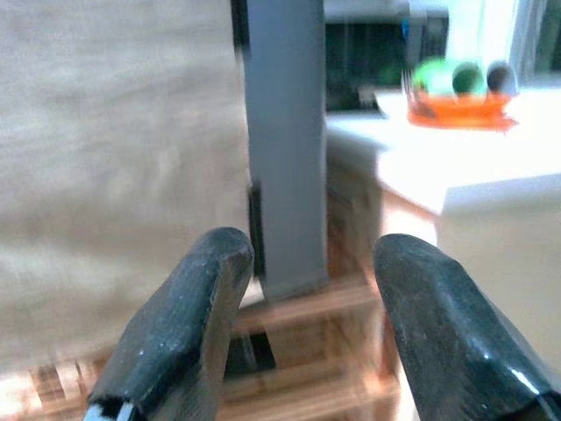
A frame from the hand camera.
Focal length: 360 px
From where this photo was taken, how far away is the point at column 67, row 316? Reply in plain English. Estimated at 33.4 cm.
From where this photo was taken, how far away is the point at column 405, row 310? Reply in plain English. Estimated at 8.1 cm.
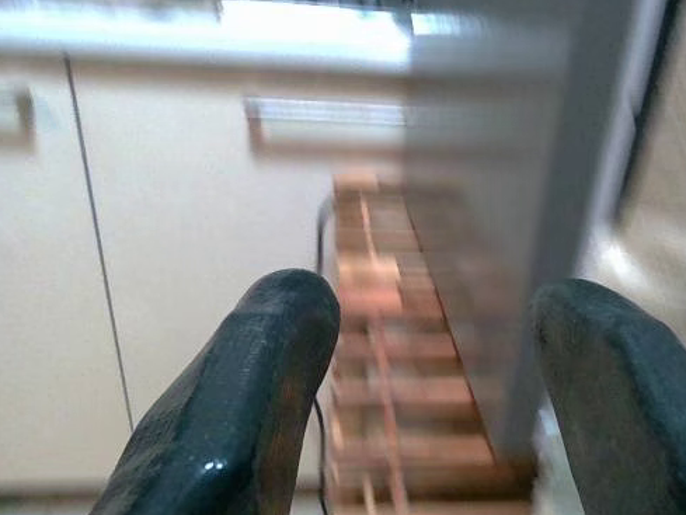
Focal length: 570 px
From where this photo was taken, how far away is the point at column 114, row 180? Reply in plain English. Estimated at 71.4 cm.
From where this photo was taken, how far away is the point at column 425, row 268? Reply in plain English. Estimated at 51.5 cm.
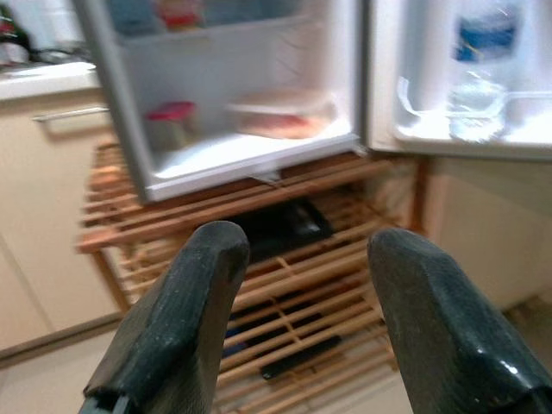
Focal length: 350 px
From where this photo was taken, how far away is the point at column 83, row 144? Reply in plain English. Estimated at 86.4 cm.
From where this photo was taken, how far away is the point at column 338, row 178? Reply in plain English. Estimated at 57.7 cm.
